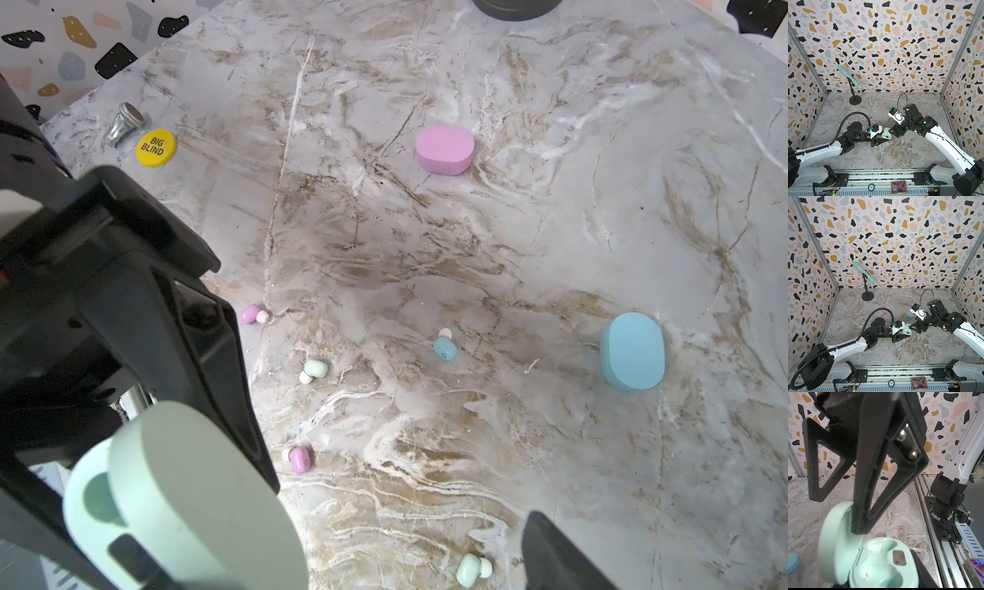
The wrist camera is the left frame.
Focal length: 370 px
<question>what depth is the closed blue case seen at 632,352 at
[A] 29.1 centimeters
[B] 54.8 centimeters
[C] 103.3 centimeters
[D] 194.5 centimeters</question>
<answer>[A] 29.1 centimeters</answer>
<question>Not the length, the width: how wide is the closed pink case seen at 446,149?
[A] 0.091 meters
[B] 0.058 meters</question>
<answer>[B] 0.058 meters</answer>
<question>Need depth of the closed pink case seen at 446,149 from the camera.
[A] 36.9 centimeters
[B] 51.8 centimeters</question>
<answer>[A] 36.9 centimeters</answer>
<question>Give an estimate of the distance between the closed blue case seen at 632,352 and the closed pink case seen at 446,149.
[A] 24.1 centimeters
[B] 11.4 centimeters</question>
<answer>[A] 24.1 centimeters</answer>
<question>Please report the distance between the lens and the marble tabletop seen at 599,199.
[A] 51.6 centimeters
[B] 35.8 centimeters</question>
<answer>[B] 35.8 centimeters</answer>
